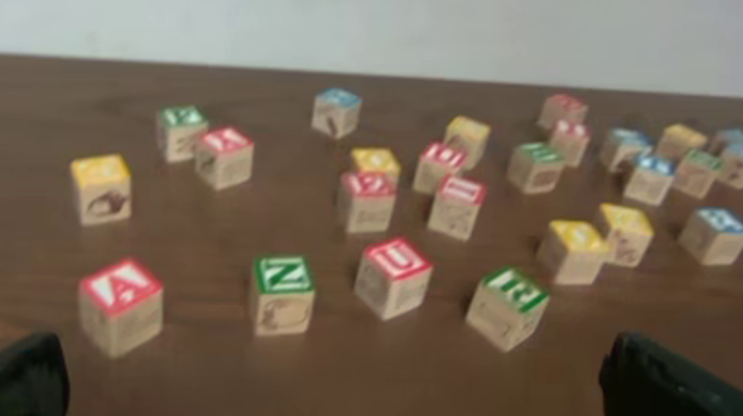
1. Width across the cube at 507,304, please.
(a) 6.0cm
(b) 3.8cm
(b)
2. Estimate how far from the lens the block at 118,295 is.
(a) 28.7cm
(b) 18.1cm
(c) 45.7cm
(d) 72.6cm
(a)
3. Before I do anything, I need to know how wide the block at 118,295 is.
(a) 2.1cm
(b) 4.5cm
(b)
